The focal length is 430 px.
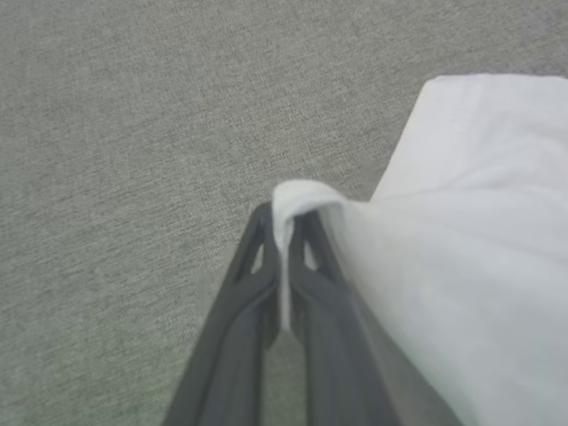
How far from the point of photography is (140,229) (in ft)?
0.509

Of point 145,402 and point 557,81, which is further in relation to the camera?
point 557,81

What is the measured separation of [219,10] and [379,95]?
0.091 meters

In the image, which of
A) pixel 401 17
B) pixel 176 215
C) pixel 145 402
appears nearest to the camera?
pixel 145 402

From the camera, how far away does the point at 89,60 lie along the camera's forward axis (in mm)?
196

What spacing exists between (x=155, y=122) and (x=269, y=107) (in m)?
0.046

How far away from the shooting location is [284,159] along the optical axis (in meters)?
0.160

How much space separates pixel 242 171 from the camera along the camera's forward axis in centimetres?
16.0

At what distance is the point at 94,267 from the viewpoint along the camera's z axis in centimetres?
15.2

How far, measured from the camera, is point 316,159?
158mm

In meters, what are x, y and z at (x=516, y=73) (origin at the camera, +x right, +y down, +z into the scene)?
(0.093, -0.056, 0.164)

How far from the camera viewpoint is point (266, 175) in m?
0.158

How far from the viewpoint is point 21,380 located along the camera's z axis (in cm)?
13.9

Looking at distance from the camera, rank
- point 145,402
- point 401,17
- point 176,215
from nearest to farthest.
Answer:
point 145,402, point 176,215, point 401,17

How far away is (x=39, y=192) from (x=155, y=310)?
6.9cm

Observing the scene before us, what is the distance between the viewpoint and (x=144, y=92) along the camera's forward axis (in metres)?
0.182

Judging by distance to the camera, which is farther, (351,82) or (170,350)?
(351,82)

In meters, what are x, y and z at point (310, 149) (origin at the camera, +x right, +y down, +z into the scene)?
(0.010, -0.024, 0.161)

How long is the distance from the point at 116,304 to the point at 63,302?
0.018 m

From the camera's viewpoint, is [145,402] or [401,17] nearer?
[145,402]

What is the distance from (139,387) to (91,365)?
0.017 meters

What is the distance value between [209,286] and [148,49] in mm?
116

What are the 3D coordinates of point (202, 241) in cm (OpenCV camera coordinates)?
(-2.8, 1.0, 15.1)
